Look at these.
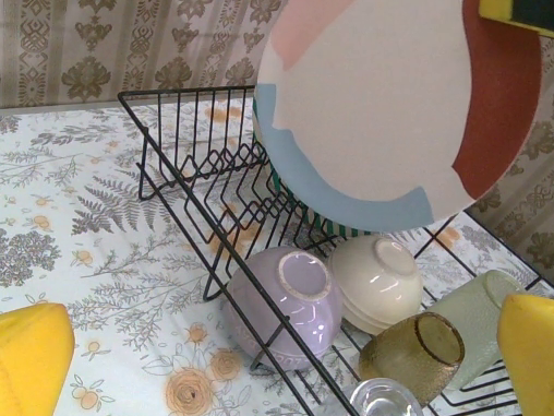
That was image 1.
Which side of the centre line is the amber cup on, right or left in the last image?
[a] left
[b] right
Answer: [b]
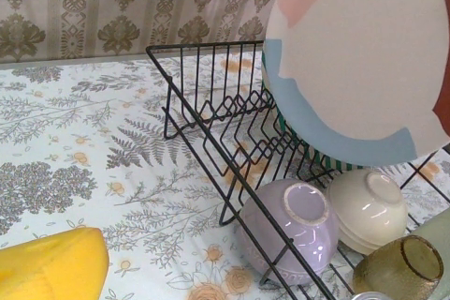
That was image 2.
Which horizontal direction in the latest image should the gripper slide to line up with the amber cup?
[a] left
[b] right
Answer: [b]
